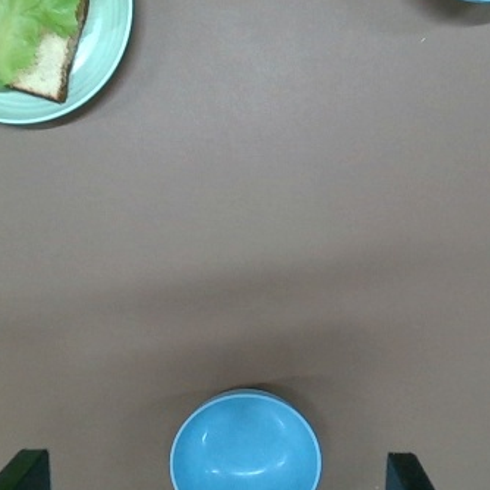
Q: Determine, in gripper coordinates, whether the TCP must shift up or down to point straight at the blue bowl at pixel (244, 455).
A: down
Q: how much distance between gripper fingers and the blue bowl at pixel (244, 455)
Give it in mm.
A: 403 mm
